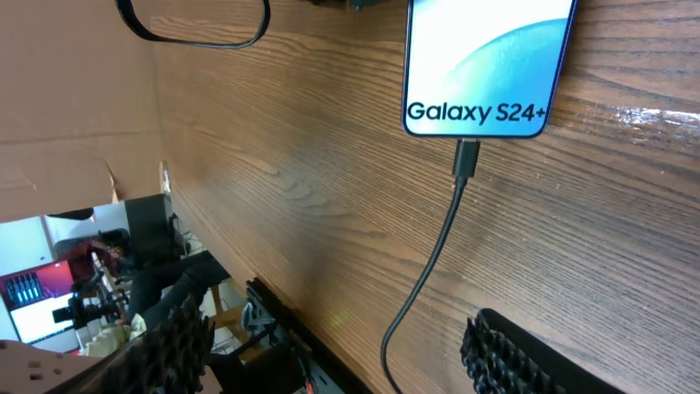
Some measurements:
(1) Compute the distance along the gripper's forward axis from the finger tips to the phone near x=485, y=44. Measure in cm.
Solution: approx. 11.5 cm
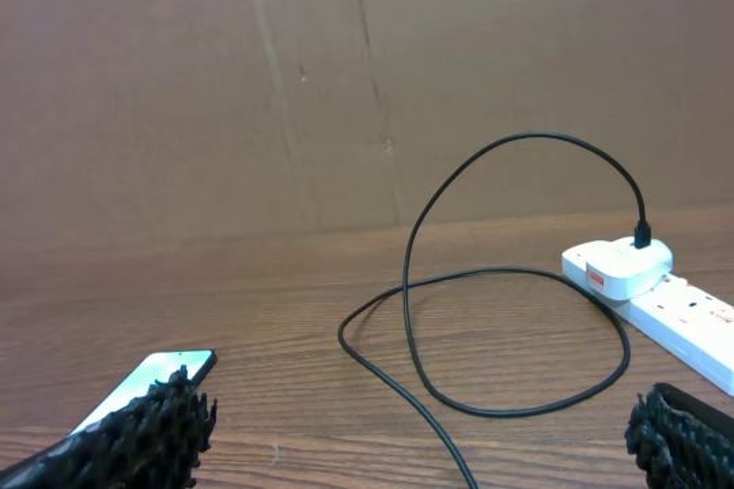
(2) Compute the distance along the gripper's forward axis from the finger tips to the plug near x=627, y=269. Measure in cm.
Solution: approx. 25.6 cm
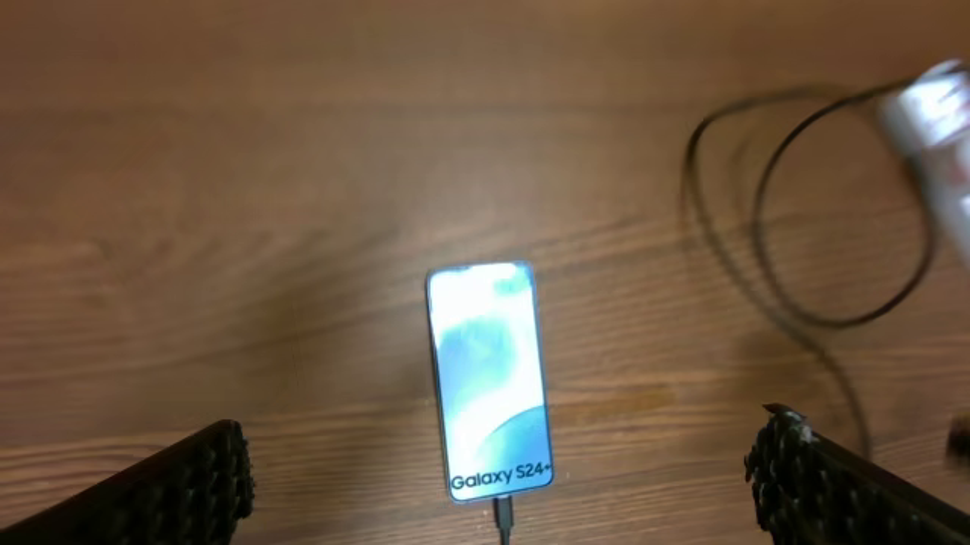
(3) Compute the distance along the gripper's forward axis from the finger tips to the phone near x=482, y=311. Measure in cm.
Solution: approx. 22.8 cm
